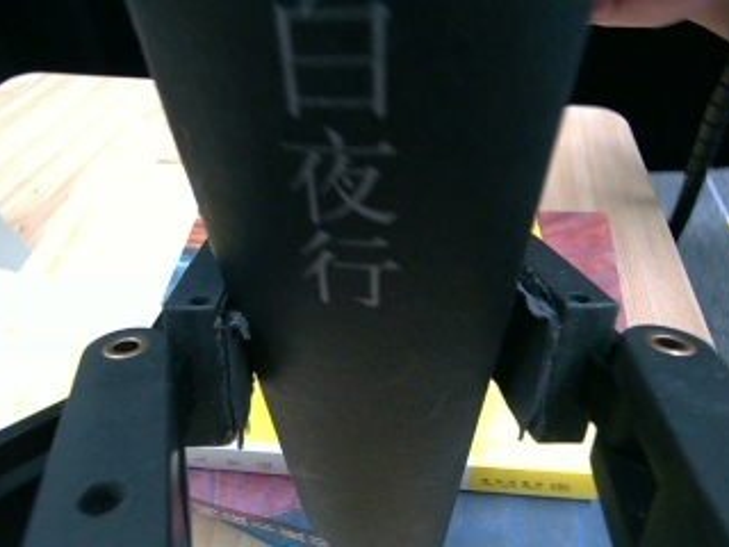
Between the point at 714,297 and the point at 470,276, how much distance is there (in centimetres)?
148.0

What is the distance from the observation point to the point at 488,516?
0.498ft

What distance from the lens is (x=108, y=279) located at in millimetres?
197

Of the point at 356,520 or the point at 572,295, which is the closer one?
the point at 572,295

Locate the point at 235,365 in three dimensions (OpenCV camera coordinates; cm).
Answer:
(-2.1, 1.5, 7.8)

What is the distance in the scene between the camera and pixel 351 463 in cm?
8.8

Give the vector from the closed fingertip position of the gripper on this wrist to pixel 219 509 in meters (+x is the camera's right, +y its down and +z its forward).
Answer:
(-0.049, 0.073, 0.042)

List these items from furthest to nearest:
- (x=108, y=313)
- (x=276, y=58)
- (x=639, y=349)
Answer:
(x=108, y=313) → (x=639, y=349) → (x=276, y=58)

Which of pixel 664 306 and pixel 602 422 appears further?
pixel 664 306

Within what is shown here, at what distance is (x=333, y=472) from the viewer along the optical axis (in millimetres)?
92

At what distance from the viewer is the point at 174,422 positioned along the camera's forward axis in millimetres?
59

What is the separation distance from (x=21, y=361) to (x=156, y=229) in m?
0.076

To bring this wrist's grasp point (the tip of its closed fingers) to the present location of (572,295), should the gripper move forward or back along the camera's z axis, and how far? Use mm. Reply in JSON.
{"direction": "back", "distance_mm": 31}

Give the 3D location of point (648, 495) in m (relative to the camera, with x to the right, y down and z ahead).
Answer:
(0.038, 0.030, 0.069)

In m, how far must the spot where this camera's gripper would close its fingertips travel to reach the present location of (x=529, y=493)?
0.091

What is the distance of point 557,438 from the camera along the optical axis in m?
0.085

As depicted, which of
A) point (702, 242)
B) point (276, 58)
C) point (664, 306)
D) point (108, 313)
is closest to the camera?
point (276, 58)

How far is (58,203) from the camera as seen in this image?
33.9 centimetres

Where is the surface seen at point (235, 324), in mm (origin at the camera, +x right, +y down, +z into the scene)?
(-20, 8, 77)

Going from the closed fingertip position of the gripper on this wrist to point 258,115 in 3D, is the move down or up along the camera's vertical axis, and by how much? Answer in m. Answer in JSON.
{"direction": "up", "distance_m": 0.018}

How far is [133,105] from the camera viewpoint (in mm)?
445

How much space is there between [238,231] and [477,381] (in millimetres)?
46

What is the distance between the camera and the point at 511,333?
9.0 cm

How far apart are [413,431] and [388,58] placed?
0.060 m

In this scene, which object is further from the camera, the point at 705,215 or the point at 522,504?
the point at 705,215

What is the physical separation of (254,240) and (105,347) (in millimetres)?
30

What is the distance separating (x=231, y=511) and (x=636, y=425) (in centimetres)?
12.9
